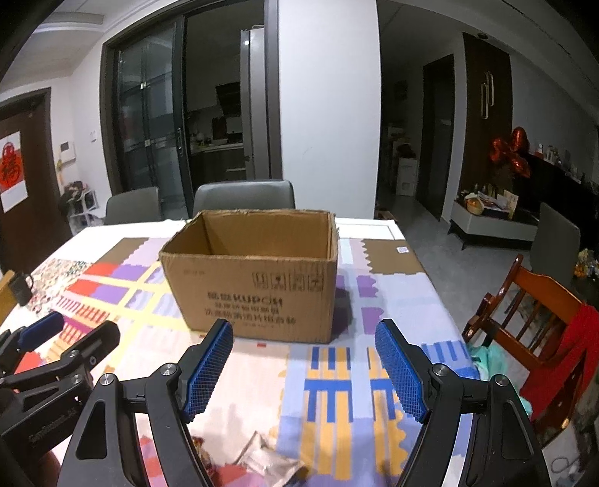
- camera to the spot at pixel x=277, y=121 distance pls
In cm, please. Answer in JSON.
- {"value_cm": 126.3}
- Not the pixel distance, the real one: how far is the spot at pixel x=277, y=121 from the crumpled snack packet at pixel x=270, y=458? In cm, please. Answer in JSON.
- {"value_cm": 145.3}
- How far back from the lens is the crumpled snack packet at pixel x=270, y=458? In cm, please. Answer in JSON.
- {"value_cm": 15.7}
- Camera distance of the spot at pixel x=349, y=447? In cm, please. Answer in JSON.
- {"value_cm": 18.3}
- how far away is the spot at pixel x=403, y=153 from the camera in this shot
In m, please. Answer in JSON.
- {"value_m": 3.207}
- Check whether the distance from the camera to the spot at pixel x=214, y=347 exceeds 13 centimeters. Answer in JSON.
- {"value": false}
